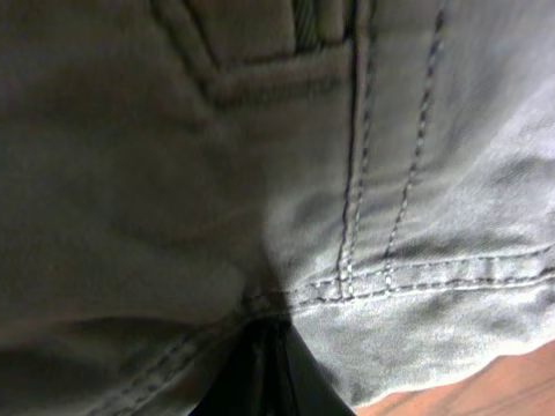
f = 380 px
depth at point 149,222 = 2.7 inches
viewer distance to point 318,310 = 3.9 inches
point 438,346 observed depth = 5.1 inches
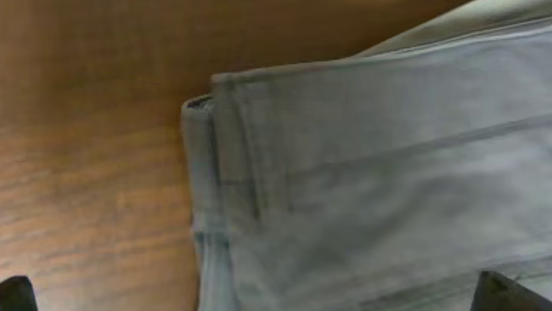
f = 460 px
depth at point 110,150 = 6.7 inches
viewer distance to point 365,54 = 7.3 inches
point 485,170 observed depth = 8.0 inches
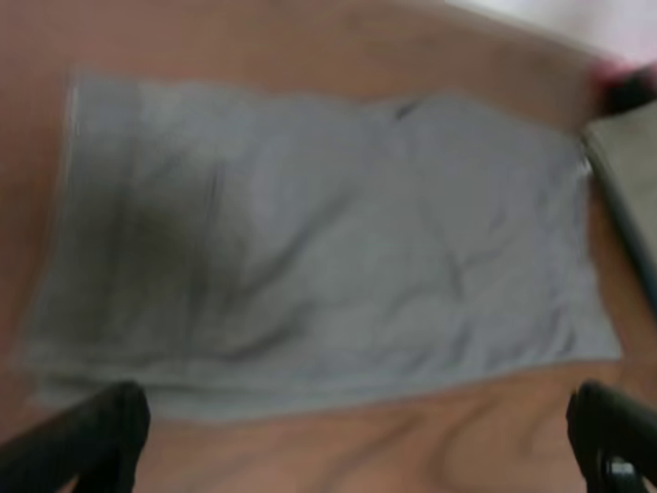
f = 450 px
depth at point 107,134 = 13.5 inches
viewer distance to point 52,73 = 13.6 inches
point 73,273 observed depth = 11.7 inches
